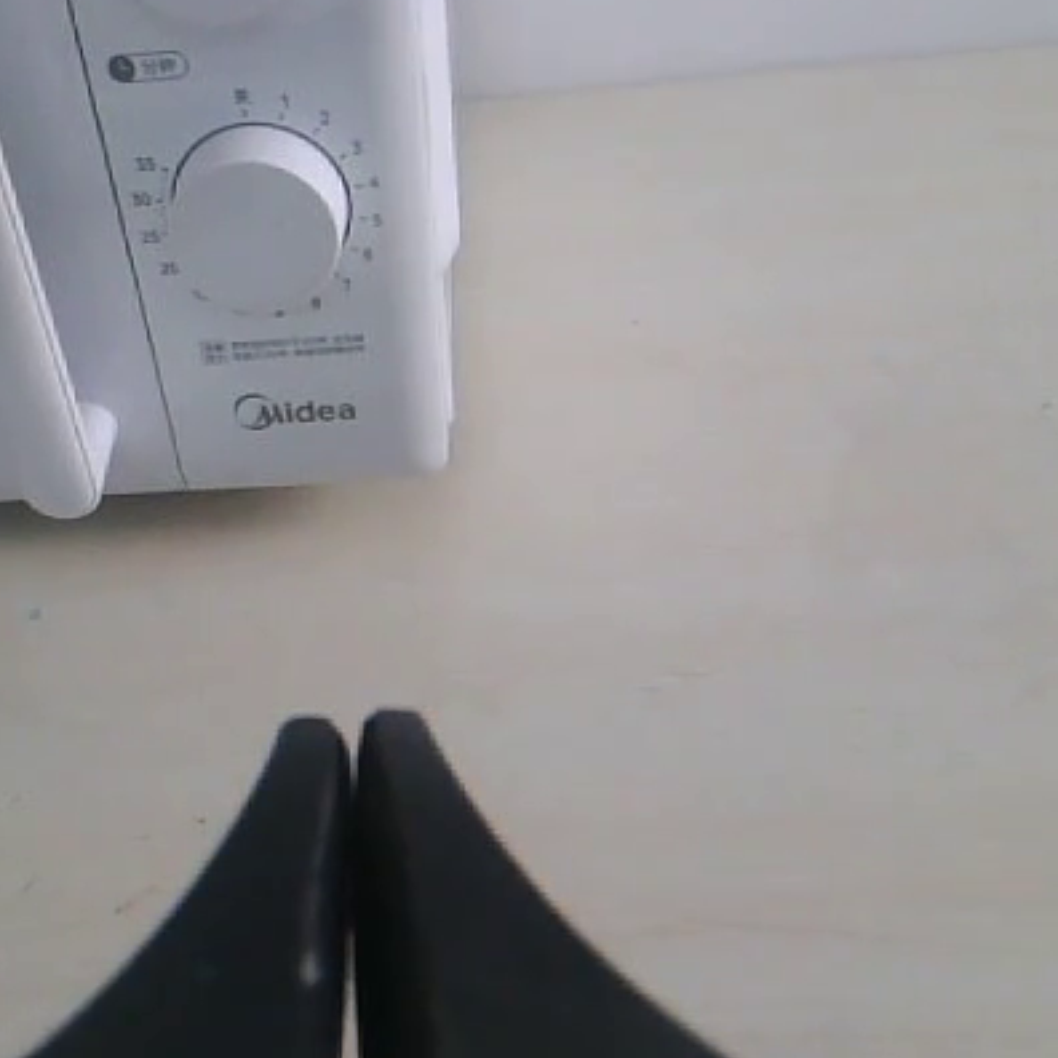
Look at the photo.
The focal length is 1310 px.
the knob panel measured width: 4 centimeters
